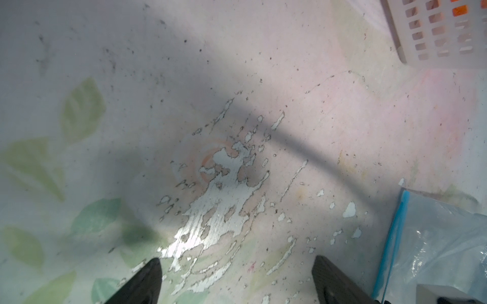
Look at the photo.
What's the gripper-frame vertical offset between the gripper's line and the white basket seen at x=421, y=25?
12.6 cm up
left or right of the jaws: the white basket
right
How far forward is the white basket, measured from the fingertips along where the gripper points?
13.7 cm
